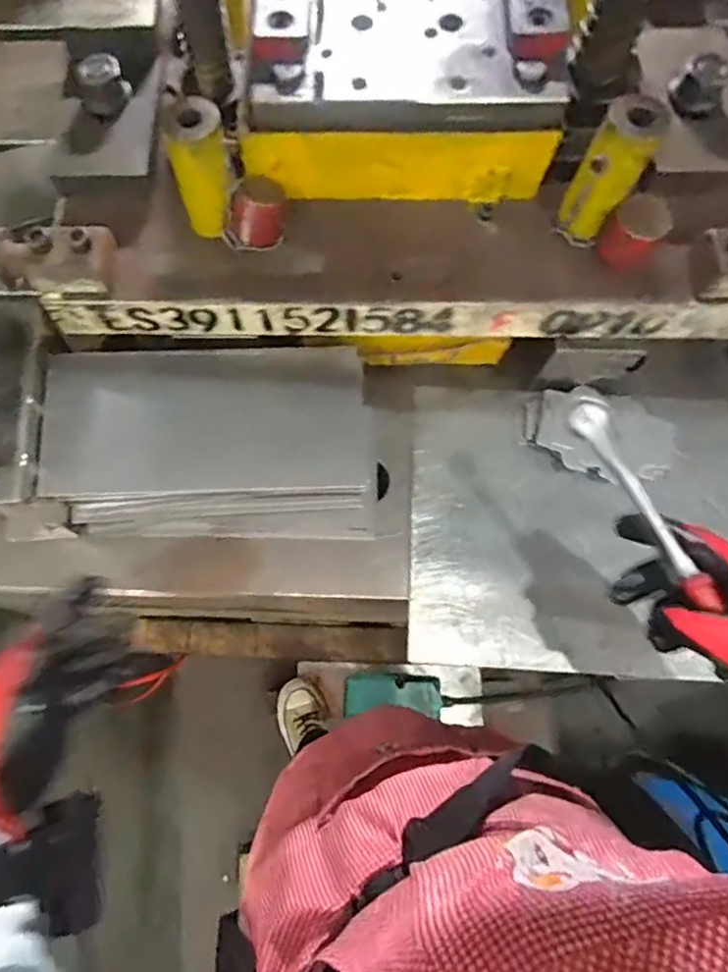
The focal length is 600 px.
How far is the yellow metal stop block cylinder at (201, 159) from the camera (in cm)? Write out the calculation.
Endpoints: (185, 96), (213, 239)
Actual size ≈ 10.7 cm
Size in the image = √((213 - 185)² + (239 - 96)²) = 146 px
Distance from the camera = focal length × actual size / size in the image = 600 × 10.7 / 146 = 44.0 cm
